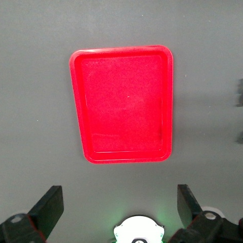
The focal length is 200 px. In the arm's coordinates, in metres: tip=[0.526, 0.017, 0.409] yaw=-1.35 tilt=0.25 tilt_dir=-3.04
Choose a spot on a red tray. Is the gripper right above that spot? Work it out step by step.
Red tray: pixel (122, 103)
Spot straight below the gripper: (133, 97)
Offset right in the image ≈ -0.032 m
Offset up in the image ≈ -0.018 m
Image right, in the arm's axes = (cos(yaw), sin(yaw)) = (cos(-1.35), sin(-1.35)) = (0.219, -0.976)
Image up, in the arm's axes = (-sin(yaw), cos(yaw)) = (0.976, 0.219)
Move = offset right × image right + offset up × image up = -0.032 × (0.219, -0.976) + (-0.018) × (0.976, 0.219) = (-0.025, 0.027) m
Target = tip + move = (0.526, 0.017) + (-0.025, 0.027) = (0.501, 0.044) m
Distance to move = √((-0.025)² + 0.027²) = 0.037 m
Lined up (within 0.02 m)? 0.037 ≥ 0.02, so no
